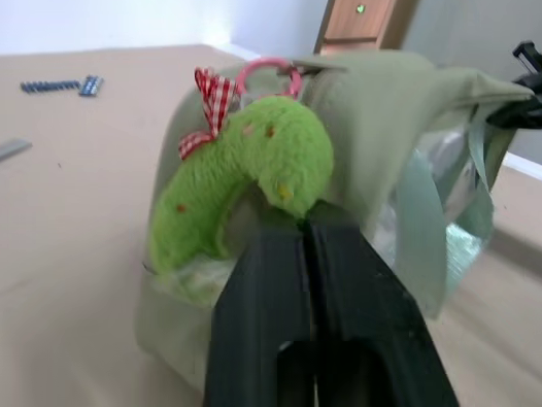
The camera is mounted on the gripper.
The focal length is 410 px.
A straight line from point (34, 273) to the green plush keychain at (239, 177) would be 178 millimetres long.
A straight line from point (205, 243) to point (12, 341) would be 137 millimetres long.
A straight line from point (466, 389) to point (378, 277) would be 223 millimetres long.
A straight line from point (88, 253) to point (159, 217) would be 149 millimetres long.
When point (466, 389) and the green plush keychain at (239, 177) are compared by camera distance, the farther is point (466, 389).
